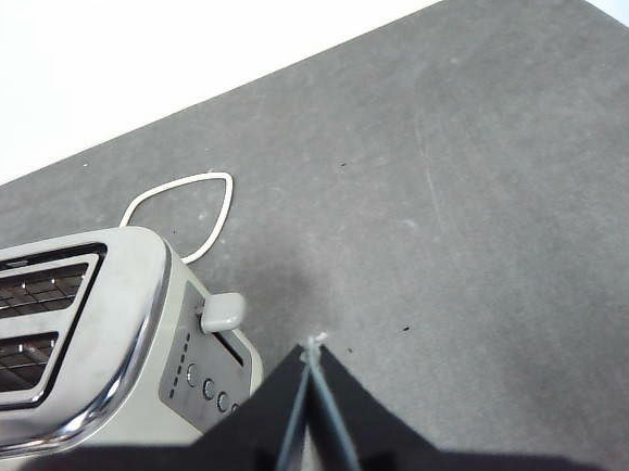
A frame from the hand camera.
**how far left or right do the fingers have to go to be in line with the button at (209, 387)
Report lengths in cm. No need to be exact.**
7 centimetres to the left

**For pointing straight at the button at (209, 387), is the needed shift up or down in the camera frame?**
Down

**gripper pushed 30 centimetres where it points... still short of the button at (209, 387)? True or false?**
False

